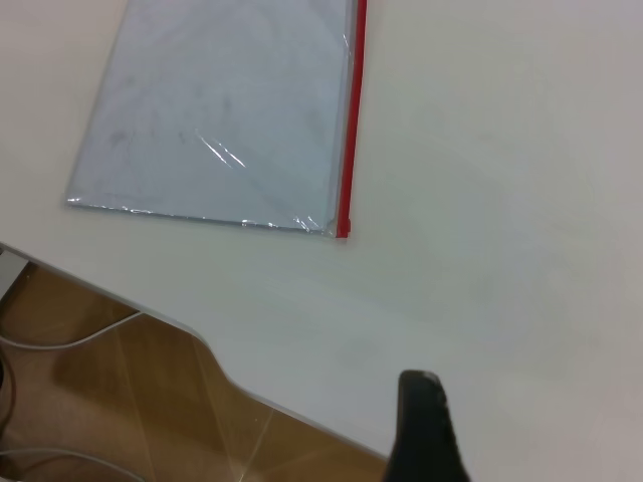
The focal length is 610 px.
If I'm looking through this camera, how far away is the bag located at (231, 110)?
roughly 0.549 metres

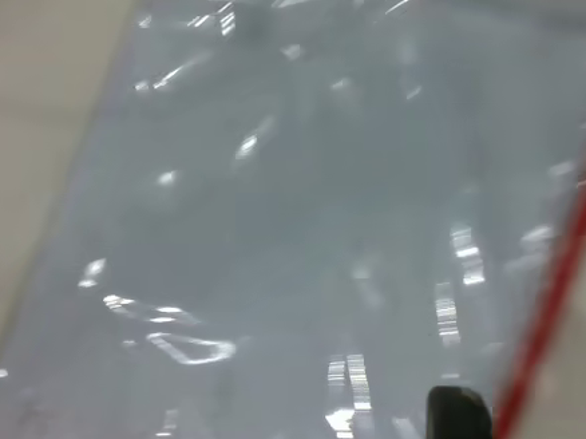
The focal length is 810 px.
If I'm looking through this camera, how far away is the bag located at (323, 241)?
roughly 0.347 metres

